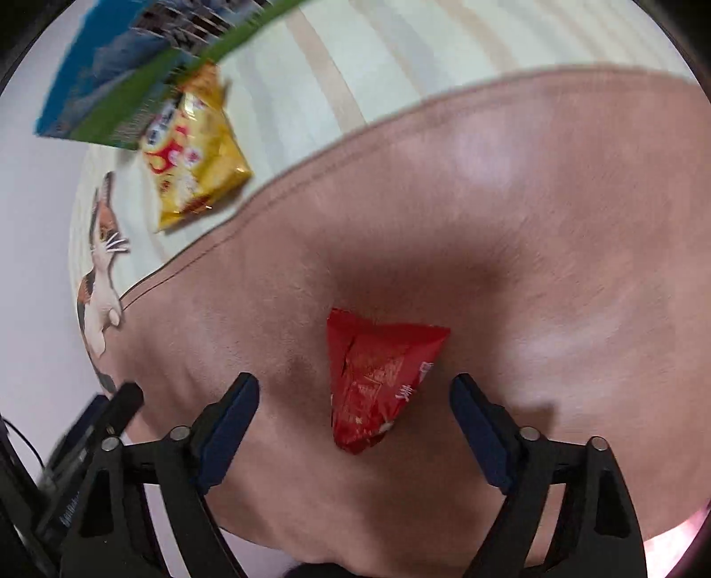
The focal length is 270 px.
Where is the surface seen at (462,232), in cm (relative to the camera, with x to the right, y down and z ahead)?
(4.6, -2.7, 10.1)

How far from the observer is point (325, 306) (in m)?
0.131

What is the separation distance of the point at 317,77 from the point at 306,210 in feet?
0.242

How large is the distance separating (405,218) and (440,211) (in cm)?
1.5

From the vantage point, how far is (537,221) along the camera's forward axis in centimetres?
8.8

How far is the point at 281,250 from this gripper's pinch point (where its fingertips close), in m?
0.069

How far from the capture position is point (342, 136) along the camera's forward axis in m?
0.108

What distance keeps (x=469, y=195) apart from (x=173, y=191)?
0.165 meters

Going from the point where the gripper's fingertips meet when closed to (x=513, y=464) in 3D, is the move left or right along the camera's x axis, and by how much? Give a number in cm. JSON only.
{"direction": "right", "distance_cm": 4.6}

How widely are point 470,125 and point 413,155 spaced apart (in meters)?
0.029

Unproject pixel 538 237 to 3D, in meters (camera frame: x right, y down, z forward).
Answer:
(0.078, -0.025, 0.090)

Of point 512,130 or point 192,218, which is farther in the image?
point 192,218

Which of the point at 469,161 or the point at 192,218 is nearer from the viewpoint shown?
the point at 469,161

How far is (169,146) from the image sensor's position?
0.128m

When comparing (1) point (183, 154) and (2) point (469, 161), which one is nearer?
(2) point (469, 161)

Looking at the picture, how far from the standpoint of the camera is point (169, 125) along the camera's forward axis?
123 millimetres

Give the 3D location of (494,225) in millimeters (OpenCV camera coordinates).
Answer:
(59, -30, 95)

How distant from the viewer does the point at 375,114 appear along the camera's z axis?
10.0cm

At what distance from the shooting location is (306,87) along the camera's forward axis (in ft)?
0.356

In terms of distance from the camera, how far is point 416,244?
0.355ft

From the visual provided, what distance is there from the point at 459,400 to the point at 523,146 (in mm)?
107

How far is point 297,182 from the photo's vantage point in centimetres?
12.1

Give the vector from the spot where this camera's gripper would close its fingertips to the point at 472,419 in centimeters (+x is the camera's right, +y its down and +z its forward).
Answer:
(4.4, 0.7, -4.4)

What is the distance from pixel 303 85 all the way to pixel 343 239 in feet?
0.288
